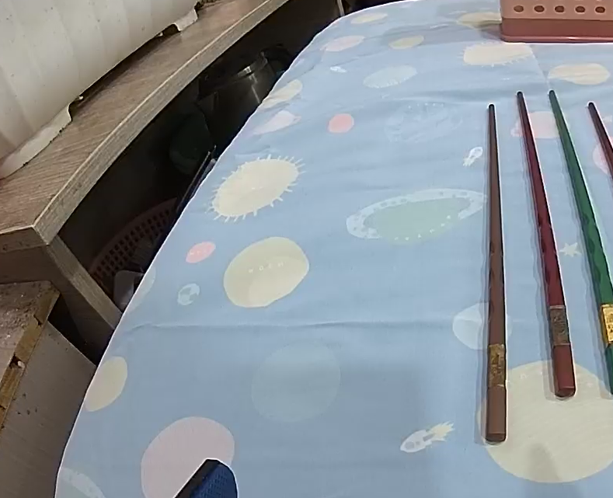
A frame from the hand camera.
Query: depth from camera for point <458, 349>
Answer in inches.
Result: 7.2
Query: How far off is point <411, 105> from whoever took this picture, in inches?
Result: 13.4
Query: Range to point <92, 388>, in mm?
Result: 246
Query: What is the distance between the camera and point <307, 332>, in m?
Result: 0.218
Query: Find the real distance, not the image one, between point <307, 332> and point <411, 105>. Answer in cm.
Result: 20.4
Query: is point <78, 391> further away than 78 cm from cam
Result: No
